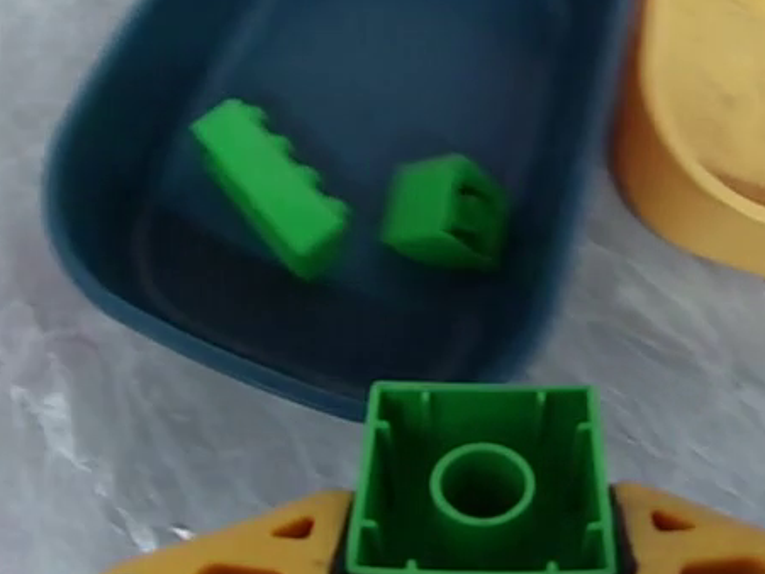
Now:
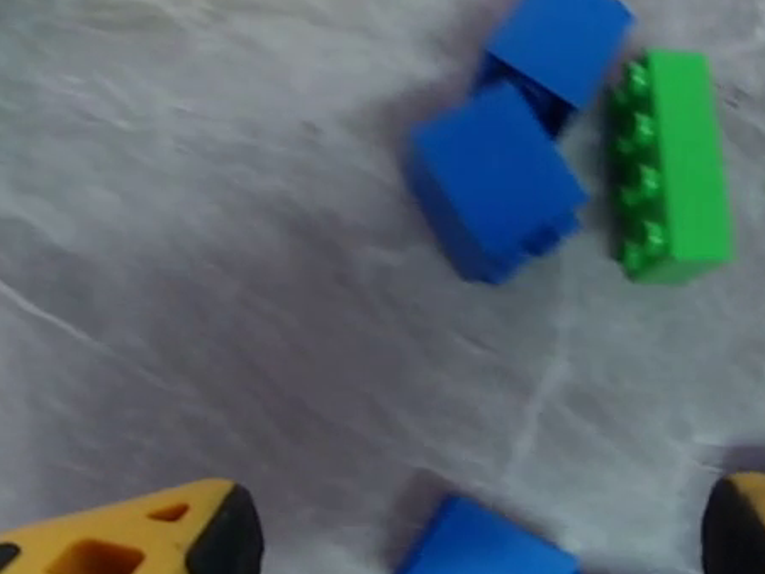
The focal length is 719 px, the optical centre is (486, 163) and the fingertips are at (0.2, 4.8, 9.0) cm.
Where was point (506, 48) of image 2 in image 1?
out of view
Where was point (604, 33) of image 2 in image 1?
out of view
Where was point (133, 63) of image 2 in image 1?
[666, 397]
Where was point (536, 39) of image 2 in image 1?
out of view
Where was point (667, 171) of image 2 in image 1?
out of view
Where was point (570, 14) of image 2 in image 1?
out of view
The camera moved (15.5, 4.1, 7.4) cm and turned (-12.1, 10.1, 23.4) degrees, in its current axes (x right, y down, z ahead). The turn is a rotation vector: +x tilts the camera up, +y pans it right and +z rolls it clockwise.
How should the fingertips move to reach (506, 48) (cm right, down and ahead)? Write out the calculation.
Same point in image 1: out of view, so can't triangulate
Depth ~ 19.5 cm
Right of the camera = (x - centre x) * depth / focal length = (506 - 486) * 19.5 / 719 = 0.5 cm
Down from the camera = (y - centre y) * depth / focal length = (48 - 163) * 19.5 / 719 = -3.1 cm
Offset = (right, down, depth) - fingertips = (0.5, -3.1, 19.5) - (0.2, 4.8, 9.0) = (0.3, -7.9, 10.5) cm
Would the fingertips close on that exact spot? no
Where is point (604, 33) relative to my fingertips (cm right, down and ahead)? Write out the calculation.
Same point in image 1: out of view, so can't triangulate
Depth ~ 20.3 cm
Right of the camera = (x - centre x) * depth / focal length = (604 - 486) * 20.3 / 719 = 3.3 cm
Down from the camera = (y - centre y) * depth / focal length = (33 - 163) * 20.3 / 719 = -3.7 cm
Offset = (right, down, depth) - fingertips = (3.3, -3.7, 20.3) - (0.2, 4.8, 9.0) = (3.1, -8.5, 11.3) cm
Would the fingertips close on that exact spot? no
